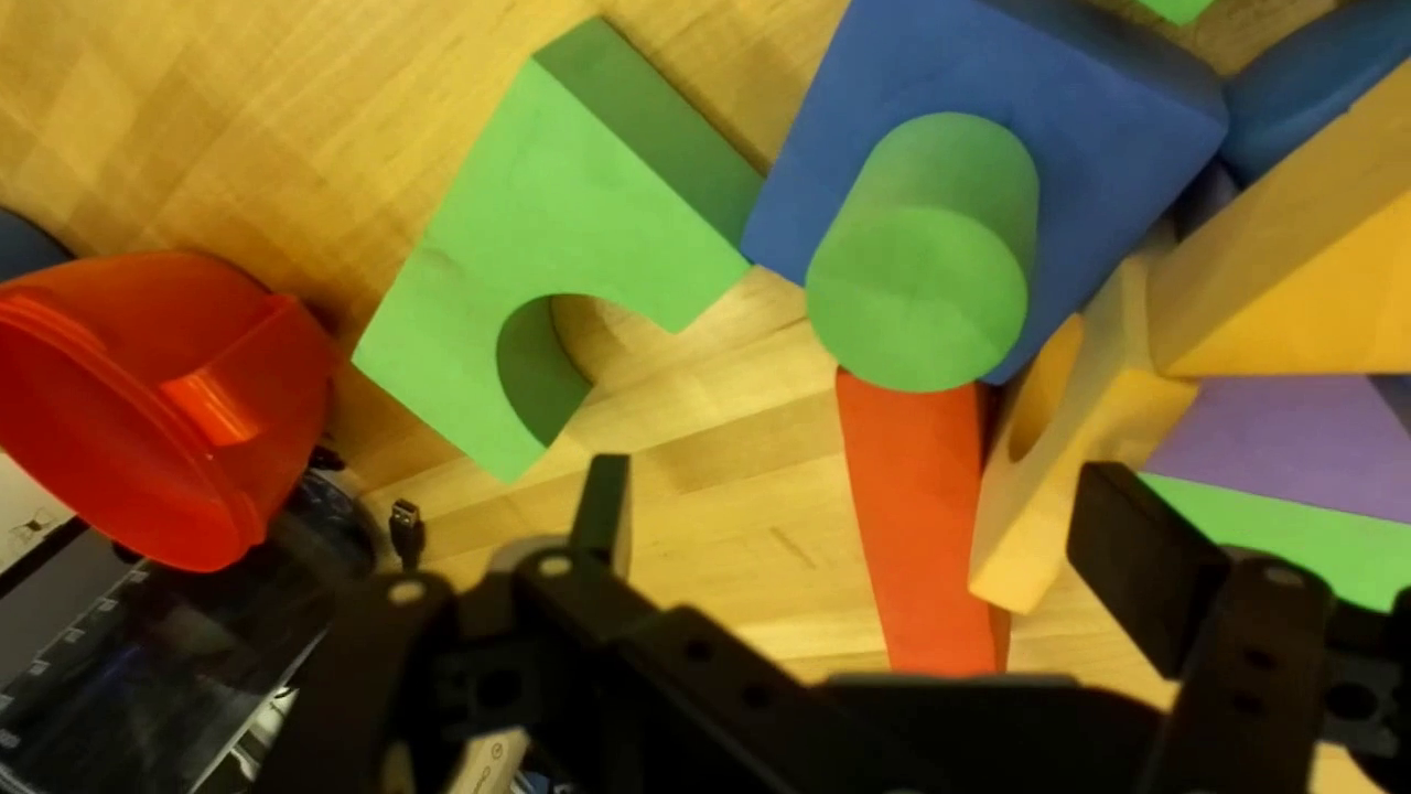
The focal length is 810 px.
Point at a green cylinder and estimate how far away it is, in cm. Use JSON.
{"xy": [922, 298], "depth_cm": 14.0}
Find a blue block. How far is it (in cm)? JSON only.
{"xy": [1102, 143], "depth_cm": 15.6}
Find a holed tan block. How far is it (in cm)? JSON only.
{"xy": [1048, 484], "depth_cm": 16.8}
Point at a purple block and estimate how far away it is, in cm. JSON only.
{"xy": [1285, 437], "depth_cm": 18.4}
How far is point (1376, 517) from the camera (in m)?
0.188
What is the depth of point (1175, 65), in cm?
16.0
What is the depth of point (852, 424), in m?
0.228
